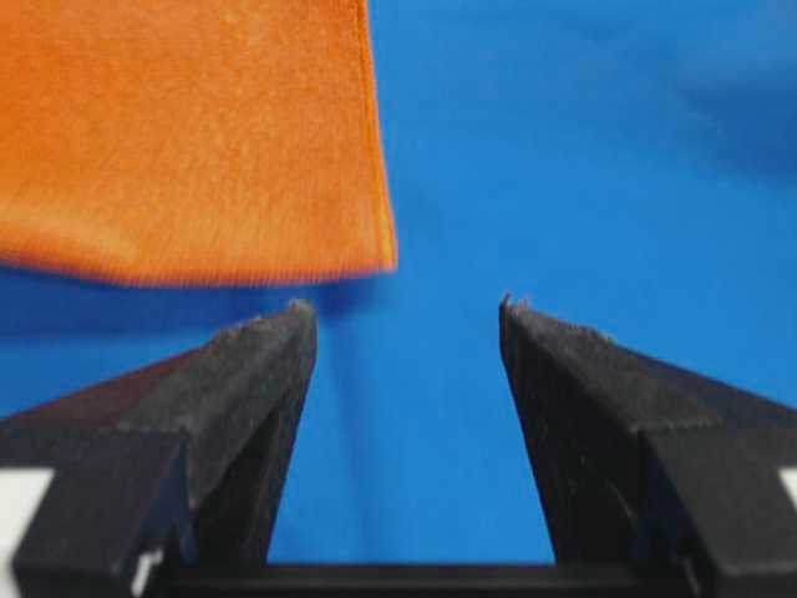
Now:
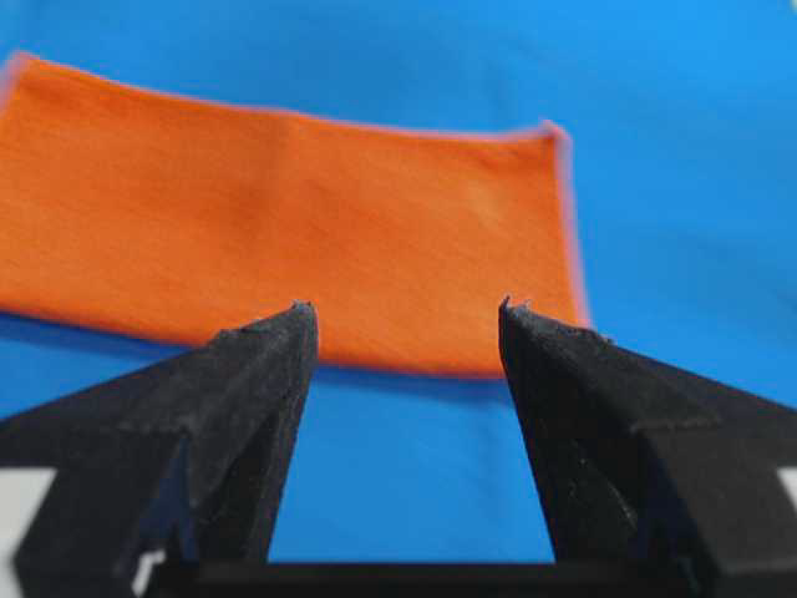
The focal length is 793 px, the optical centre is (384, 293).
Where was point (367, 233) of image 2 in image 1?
[73, 89]
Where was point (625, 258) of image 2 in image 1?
[466, 63]
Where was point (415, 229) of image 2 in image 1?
[146, 70]
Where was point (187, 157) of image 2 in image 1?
out of view
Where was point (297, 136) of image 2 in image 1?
out of view
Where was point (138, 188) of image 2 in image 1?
out of view
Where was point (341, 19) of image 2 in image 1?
out of view
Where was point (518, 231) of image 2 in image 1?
[305, 45]
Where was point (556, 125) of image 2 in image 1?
out of view
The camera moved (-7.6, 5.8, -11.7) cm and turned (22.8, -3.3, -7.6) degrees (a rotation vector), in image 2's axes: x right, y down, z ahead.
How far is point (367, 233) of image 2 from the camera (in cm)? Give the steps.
Same point in image 1: (73, 89)
Lens distortion: small
With the camera's turn undone = (73, 89) rotated by (-22.8, 3.3, 7.6) degrees = (141, 375)
Shift in x = 141 - 367 = -226 px
Pixels from centre = 141 - 384 = -243 px
Depth = (focal length * move right - pixels from centre * move ahead) / shift = (793 * (-7.6) - (-243) * (-11.7)) / (-226) = (-6026.8 - 2843.1) / (-226) = -8869.9 / (-226) = 39.2 cm
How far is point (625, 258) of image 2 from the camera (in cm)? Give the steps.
Same point in image 1: (466, 63)
Lens distortion: small
With the camera's turn undone = (466, 63) rotated by (-22.8, 3.3, 7.6) degrees = (518, 399)
Shift in y = 399 - 258 = 141 px
Pixels from centre = 399 - 293 = 106 px
Depth = (focal length * move down - pixels from centre * move ahead) / shift = (793 * 5.8 - 106 * (-11.7)) / 141 = (4599.4 - (-1240.2)) / 141 = 5839.6 / 141 = 41.4 cm
